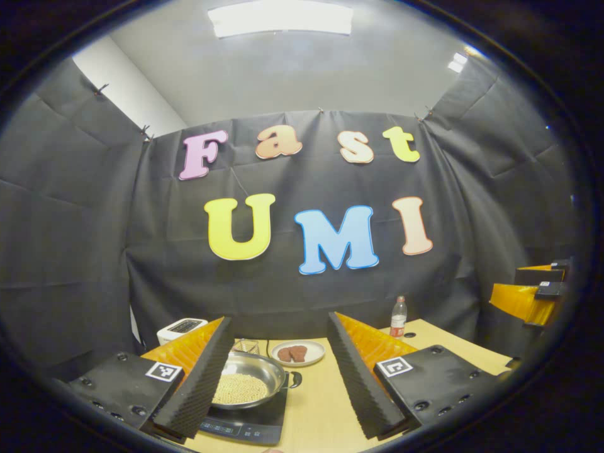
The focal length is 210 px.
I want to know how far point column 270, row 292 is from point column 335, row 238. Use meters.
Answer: 0.397 meters
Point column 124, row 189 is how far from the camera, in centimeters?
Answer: 80.4 centimeters
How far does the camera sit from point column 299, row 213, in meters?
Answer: 0.928 meters
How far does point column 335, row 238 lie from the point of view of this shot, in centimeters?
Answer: 89.6 centimeters
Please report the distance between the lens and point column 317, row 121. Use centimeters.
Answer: 108.4 centimeters
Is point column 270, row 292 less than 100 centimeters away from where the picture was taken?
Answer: yes
